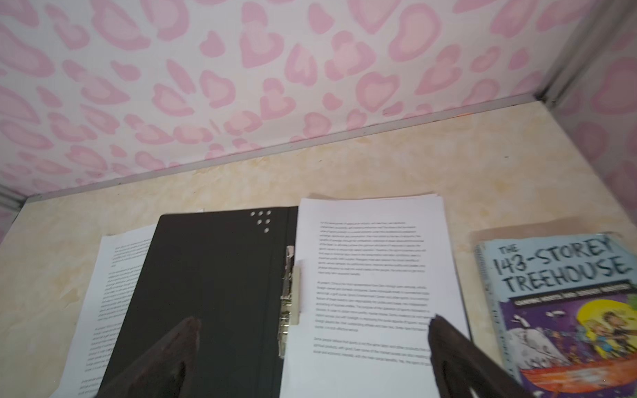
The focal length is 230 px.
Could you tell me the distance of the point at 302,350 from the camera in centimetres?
29.1

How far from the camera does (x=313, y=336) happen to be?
0.296m

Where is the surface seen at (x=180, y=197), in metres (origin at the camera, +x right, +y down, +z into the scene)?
(-0.275, -0.002, 0.452)

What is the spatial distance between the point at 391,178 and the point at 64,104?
55.9 cm

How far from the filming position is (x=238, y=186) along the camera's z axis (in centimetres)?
43.5

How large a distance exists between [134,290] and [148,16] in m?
0.382

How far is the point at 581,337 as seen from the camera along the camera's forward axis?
0.234 m

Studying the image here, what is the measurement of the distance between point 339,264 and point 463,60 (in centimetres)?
35.3

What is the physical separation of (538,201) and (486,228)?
7.9 cm

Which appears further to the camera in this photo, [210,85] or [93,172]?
[93,172]

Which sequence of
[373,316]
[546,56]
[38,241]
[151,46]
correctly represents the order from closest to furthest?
[373,316]
[151,46]
[546,56]
[38,241]

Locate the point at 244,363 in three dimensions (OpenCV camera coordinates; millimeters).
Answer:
(-96, 199, 298)

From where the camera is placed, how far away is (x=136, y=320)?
35.1 cm

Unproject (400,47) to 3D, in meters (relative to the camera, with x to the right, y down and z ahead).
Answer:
(0.121, -0.211, 0.348)

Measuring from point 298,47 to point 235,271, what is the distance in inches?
12.92

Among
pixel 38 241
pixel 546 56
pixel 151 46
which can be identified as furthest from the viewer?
pixel 38 241

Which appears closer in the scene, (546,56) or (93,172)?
(546,56)

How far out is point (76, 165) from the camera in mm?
497

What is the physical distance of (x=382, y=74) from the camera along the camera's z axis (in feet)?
1.243

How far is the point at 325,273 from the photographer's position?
1.089 ft

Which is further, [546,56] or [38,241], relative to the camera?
[38,241]

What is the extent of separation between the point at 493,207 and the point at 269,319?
1.124ft

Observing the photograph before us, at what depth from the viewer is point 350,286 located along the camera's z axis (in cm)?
31.9
